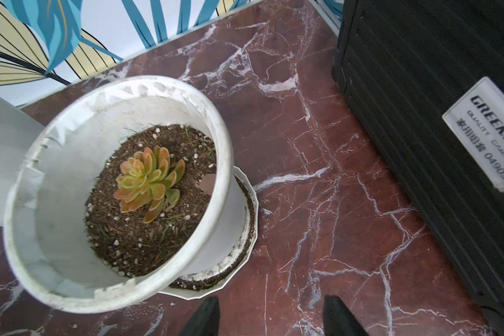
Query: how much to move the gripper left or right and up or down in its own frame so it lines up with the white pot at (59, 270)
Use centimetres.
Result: Move 14.5cm to the left and 2.6cm down.
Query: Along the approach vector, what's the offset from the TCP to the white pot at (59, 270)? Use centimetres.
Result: It's 4.2cm.
